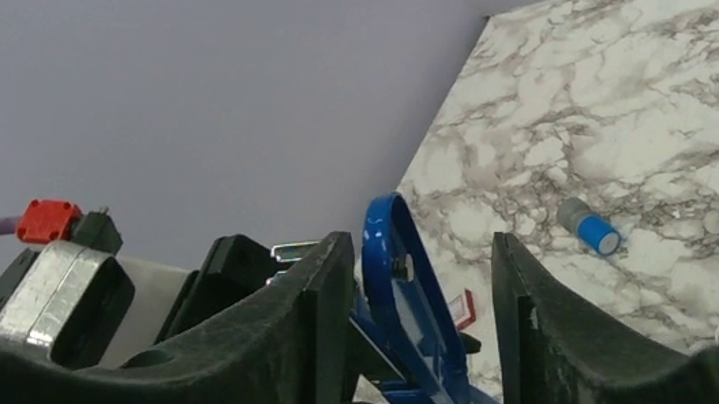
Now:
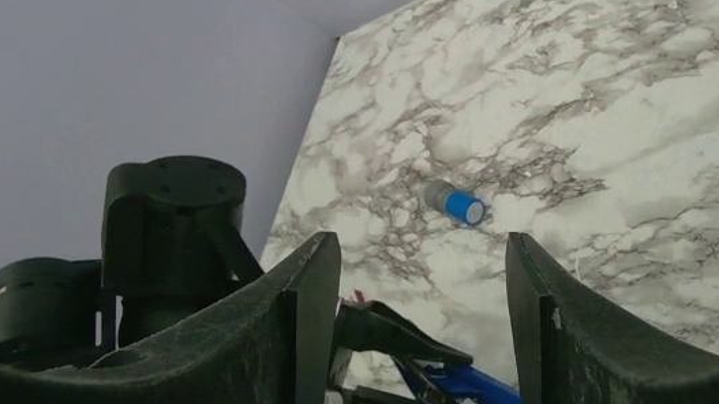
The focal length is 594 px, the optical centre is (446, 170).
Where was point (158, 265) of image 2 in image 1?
moved
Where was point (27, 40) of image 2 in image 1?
out of view
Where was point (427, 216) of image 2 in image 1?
[554, 231]
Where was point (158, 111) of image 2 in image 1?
[305, 68]
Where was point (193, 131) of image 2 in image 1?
[333, 92]
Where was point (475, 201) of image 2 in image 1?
[612, 231]
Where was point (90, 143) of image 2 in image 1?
[239, 91]
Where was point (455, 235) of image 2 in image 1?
[581, 260]
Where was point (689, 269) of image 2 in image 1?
out of view
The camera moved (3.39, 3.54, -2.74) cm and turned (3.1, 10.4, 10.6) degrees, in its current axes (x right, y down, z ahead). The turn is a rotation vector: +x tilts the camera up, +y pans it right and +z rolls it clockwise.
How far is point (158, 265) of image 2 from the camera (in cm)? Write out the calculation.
Match in image 1: it moved, so can't triangulate
Depth by eye ≈ 30.5 cm
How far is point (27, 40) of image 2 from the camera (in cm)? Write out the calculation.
Match in image 1: out of view, so can't triangulate
Depth by eye ≈ 71.4 cm
